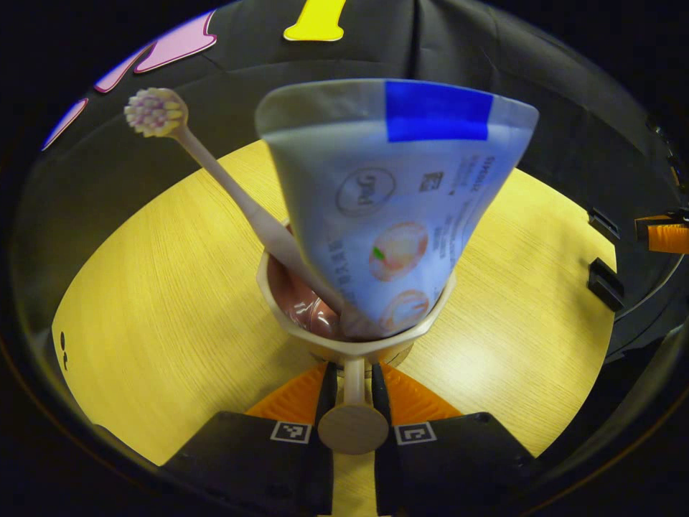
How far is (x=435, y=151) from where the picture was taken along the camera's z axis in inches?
1.73

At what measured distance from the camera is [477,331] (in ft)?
0.53

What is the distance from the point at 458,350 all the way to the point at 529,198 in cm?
29.4

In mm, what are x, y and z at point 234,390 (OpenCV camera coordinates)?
(-92, 122, 143)

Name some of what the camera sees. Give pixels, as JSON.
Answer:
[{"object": "coaster", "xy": [401, 355]}]

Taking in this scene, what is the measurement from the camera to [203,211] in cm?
27.7

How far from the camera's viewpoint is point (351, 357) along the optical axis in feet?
0.31

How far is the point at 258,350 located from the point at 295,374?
3.8 centimetres

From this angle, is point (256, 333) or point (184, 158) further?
point (184, 158)

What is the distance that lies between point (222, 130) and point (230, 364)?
438mm

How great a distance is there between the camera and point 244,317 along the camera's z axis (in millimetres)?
185

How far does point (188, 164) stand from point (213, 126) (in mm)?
92

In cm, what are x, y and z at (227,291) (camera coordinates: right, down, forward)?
(-11.4, 3.6, 20.1)

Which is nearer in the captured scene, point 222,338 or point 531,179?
point 222,338

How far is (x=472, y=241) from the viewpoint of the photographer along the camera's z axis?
0.22 m

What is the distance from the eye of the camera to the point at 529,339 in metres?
0.15

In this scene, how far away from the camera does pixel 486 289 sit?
0.18 metres

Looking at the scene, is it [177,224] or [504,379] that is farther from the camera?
[177,224]
